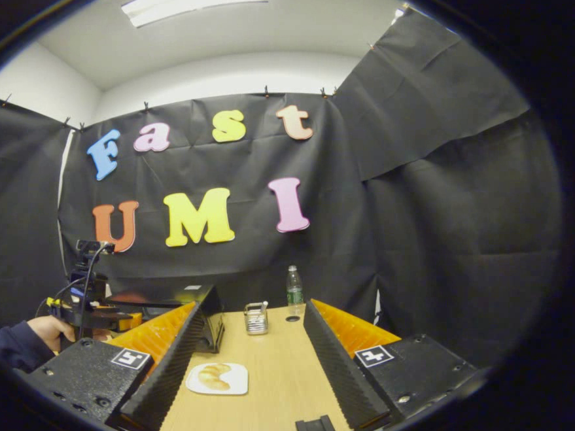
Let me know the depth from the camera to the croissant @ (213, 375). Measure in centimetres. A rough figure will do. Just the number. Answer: 31
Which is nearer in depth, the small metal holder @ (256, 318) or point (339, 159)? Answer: small metal holder @ (256, 318)
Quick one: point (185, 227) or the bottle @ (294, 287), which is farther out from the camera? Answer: point (185, 227)
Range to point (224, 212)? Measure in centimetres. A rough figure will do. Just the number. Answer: 99
